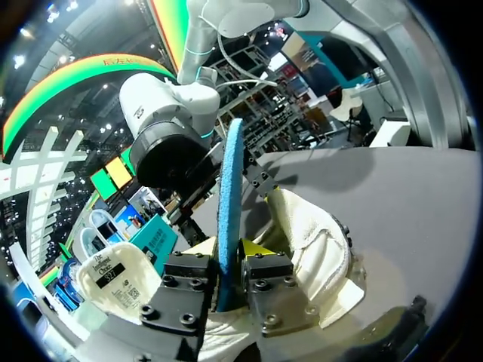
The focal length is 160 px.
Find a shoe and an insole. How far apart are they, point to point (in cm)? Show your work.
Shoe: pixel (317, 241), depth ≈ 9.1 cm
Insole: pixel (229, 195), depth ≈ 9.1 cm
Difference in the image plane ≈ 6.6 cm
Depth difference = 9.1 - 9.1 = 0.0 cm
Total distance = √(difference in the image plane² + depth difference²) = √(6.6² + 0.0²) = 6.6 cm
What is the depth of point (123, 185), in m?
4.891
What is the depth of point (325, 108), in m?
3.486
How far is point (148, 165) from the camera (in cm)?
13.0
